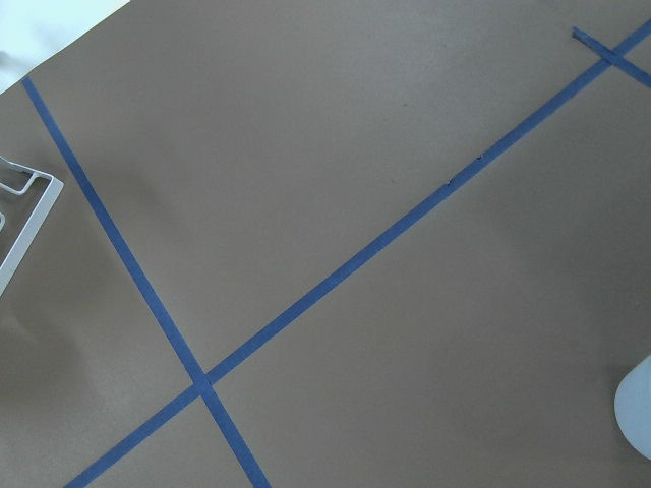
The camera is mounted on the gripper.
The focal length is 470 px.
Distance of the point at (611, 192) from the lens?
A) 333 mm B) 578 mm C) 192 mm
A
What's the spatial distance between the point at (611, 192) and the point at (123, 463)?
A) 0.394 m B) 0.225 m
A
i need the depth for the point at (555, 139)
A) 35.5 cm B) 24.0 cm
A
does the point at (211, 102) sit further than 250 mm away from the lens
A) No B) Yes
B
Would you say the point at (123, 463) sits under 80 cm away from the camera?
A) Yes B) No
A
